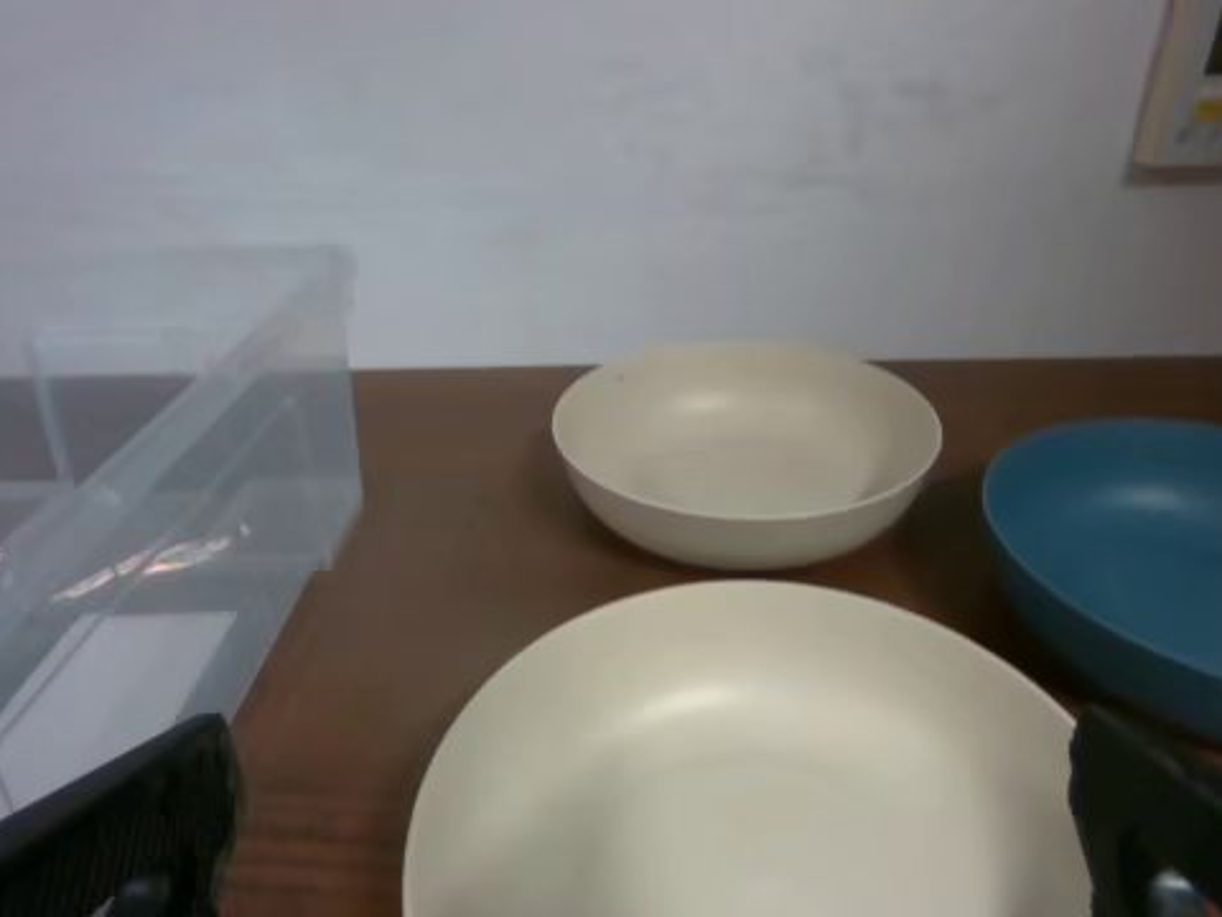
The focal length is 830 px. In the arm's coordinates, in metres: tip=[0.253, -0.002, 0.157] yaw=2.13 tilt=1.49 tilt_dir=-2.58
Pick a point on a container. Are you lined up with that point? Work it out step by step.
Container: pixel (24, 594)
Where the gripper would land if it went straight down: below the picture
Offset right in the picture ≈ -0.150 m
Offset up in the picture ≈ 0.089 m
Picture right, in the arm's axes = (cos(yaw), sin(yaw)) = (cos(2.13), sin(2.13)) = (-0.531, 0.848)
Picture up, in the arm's axes = (-sin(yaw), cos(yaw)) = (-0.848, -0.531)
Move = offset right × picture right + offset up × picture up = -0.150 × (-0.531, 0.848) + 0.089 × (-0.848, -0.531) = (0.004, -0.174) m
Goal = tip + move = (0.253, -0.002) + (0.004, -0.174) = (0.257, -0.176) m
Length of the move = √(0.004² + (-0.174)²) = 0.174 m
Lined up (within 0.02 m)? 0.174 ≥ 0.02, so no
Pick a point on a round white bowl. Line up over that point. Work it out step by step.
Round white bowl: pixel (749, 449)
Where the gripper would land if it went straight down: below the picture
Offset right in the picture ≈ 0.062 m
Offset up in the picture ≈ 0.374 m
Picture right, in the arm's axes = (cos(yaw), sin(yaw)) = (cos(2.13), sin(2.13)) = (-0.531, 0.848)
Picture up, in the arm's axes = (-sin(yaw), cos(yaw)) = (-0.848, -0.531)
Move = offset right × picture right + offset up × picture up = 0.062 × (-0.531, 0.848) + 0.374 × (-0.848, -0.531) = (-0.350, -0.146) m
Goal = tip + move = (0.253, -0.002) + (-0.350, -0.146) = (-0.097, -0.148) m
Length of the move = √((-0.350)² + (-0.146)²) = 0.379 m
Already lined up (within 0.02 m)? 0.379 ≥ 0.02, so no
